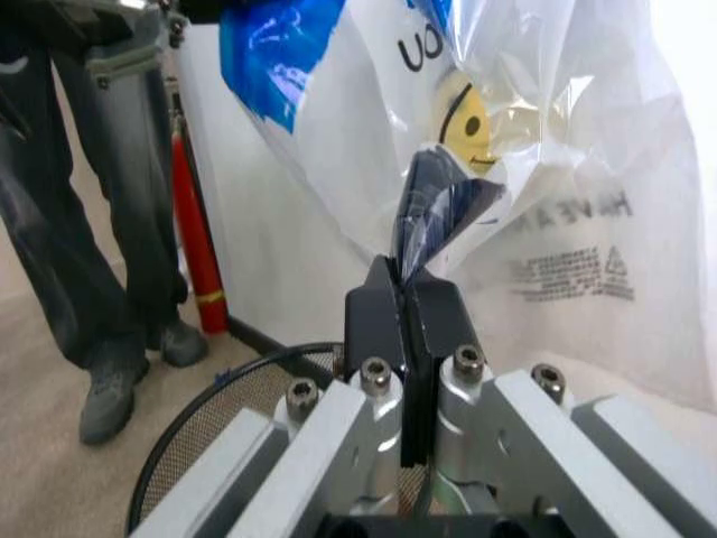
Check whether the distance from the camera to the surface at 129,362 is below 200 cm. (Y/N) Y.
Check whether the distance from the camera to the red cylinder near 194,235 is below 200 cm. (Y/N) Y.
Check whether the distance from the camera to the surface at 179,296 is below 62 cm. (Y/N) N.
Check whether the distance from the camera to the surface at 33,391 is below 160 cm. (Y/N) Y.
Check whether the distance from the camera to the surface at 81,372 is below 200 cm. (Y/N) Y.
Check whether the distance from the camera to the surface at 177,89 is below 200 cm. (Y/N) Y.
